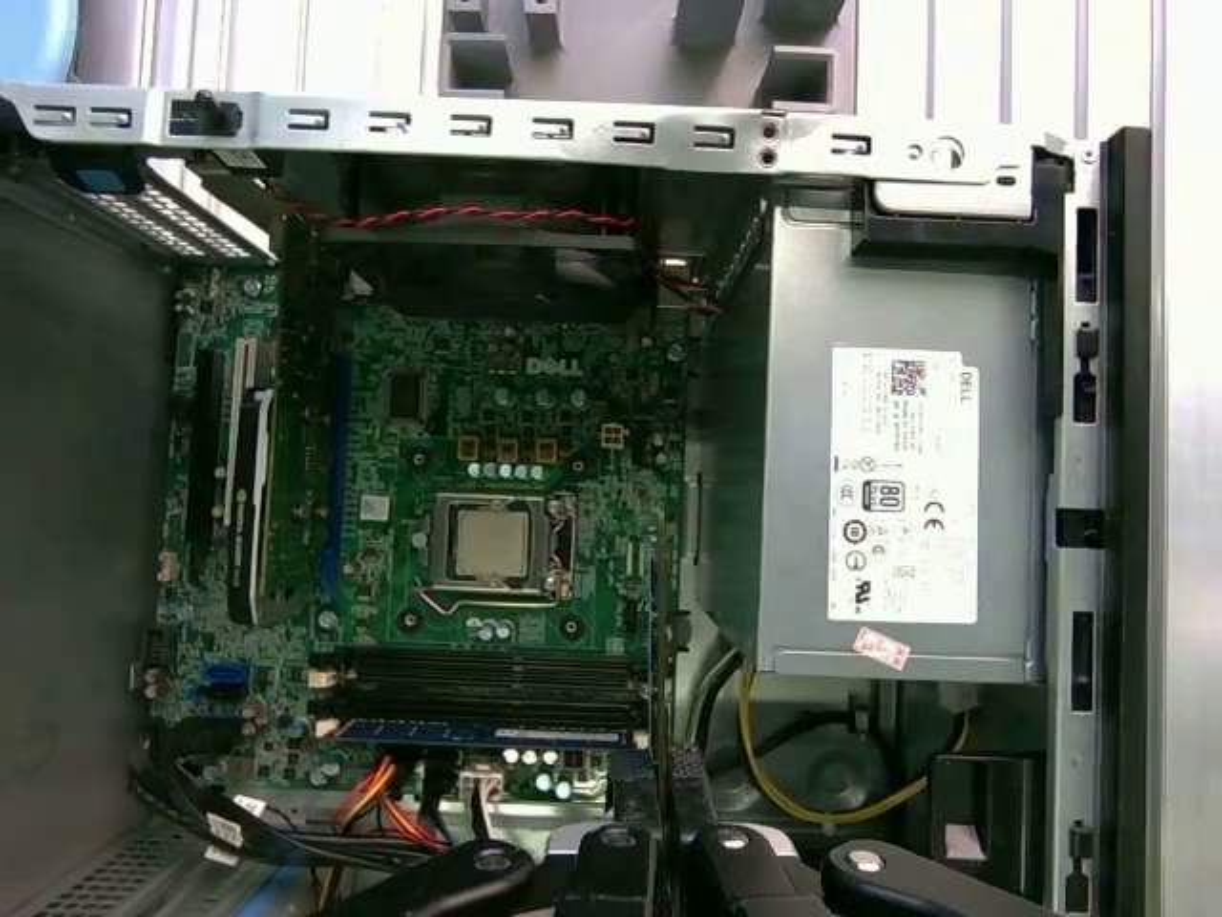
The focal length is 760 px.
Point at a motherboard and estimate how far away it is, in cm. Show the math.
Position in the image: (422, 533)
Opposite edges: (166, 496), (677, 555)
Apparent span = √((677 - 166)² + (555 - 496)²) = 514 px
True span ≈ 24.1 cm
Depth = focal length × true span / apparent span = 760 × 24.1 / 514 = 35.6 cm
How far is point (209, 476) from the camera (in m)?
0.348
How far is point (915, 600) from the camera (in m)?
0.213
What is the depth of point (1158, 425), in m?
0.198
